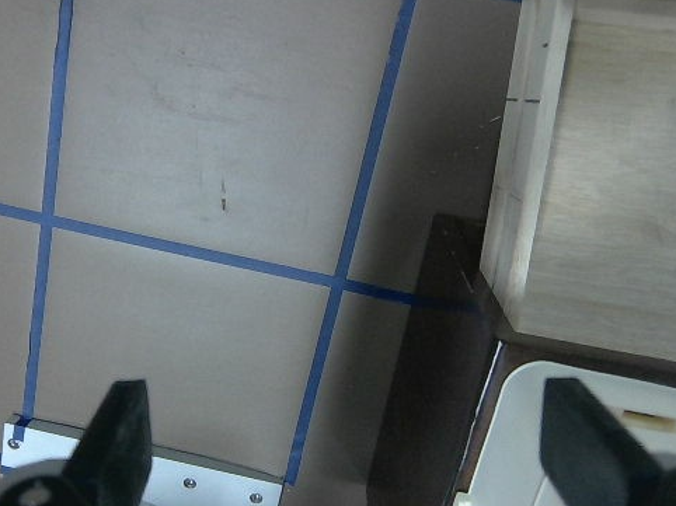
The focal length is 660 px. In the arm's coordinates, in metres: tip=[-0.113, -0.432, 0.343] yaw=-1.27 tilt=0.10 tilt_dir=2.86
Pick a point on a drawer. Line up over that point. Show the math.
Drawer: pixel (638, 143)
Where the gripper would land: (349, 144)
Gap right in the picture ≈ 0.157 m
Gap up in the picture ≈ 0.020 m
Picture right, in the arm's axes = (cos(yaw), sin(yaw)) = (cos(-1.27), sin(-1.27)) = (0.296, -0.955)
Picture up, in the arm's axes = (-sin(yaw), cos(yaw)) = (0.955, 0.296)
Move = gap right * picture right + gap up * picture up = 0.157 * (0.296, -0.955) + 0.020 * (0.955, 0.296) = (0.066, -0.144) m
Target = tip + move = (-0.113, -0.432) + (0.066, -0.144) = (-0.047, -0.576) m
Distance to move = sqrt(0.066^2 + (-0.144)^2) = 0.158 m
Lined up before the move (within 0.02 m)? 0.158 >= 0.02, so no
